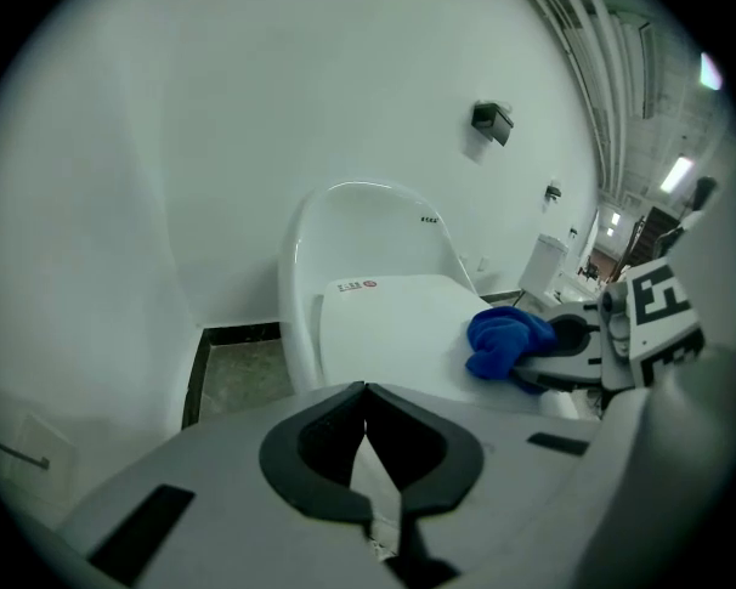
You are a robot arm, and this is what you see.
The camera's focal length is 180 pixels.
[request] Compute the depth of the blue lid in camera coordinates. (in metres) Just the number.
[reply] can't see any blue lid
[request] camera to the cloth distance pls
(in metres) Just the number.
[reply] 0.140
